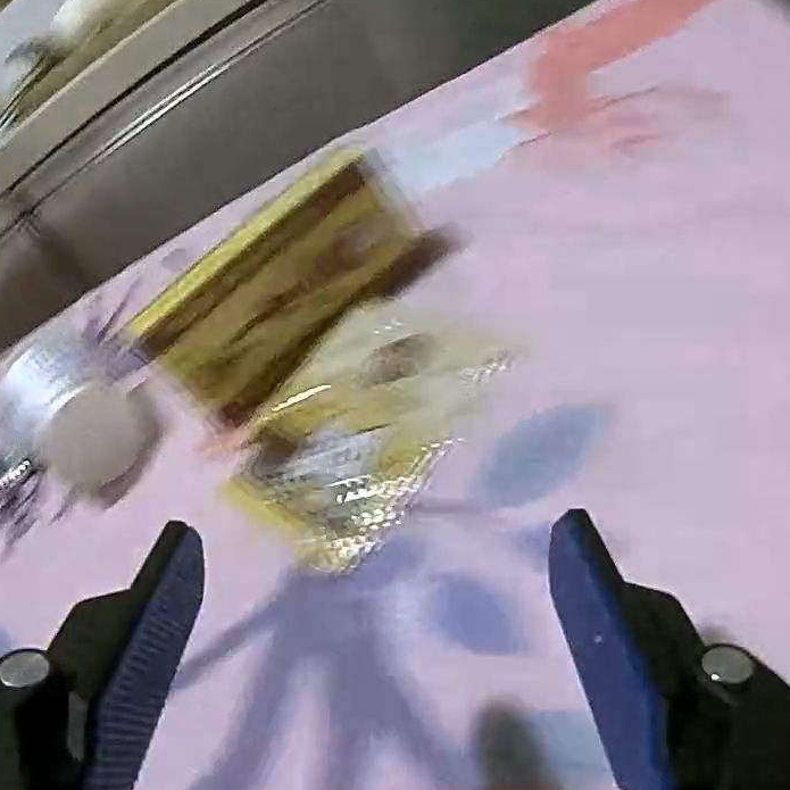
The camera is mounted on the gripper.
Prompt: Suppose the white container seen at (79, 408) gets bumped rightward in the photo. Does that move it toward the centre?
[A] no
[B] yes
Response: [B]

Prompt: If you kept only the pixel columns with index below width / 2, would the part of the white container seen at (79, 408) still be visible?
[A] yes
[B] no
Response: [A]

